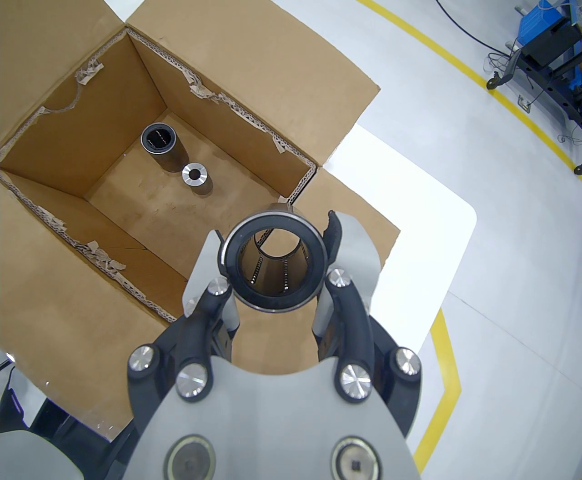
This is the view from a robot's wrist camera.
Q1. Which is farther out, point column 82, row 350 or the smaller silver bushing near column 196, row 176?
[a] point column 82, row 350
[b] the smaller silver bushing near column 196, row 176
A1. [b]

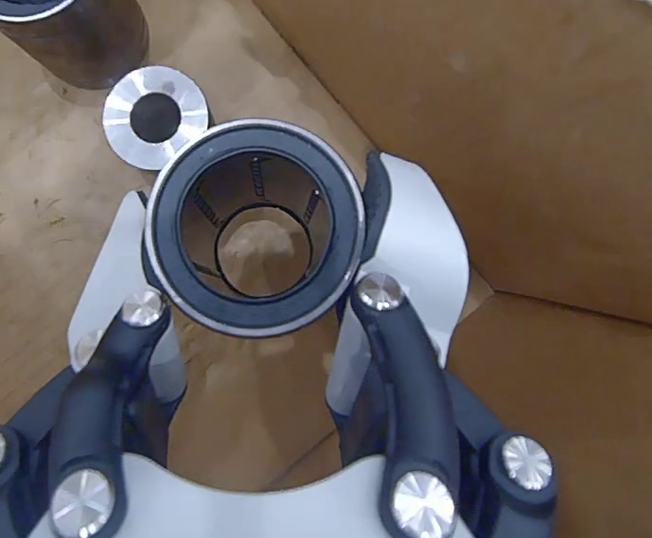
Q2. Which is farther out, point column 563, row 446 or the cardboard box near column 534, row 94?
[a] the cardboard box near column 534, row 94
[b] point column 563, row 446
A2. [b]

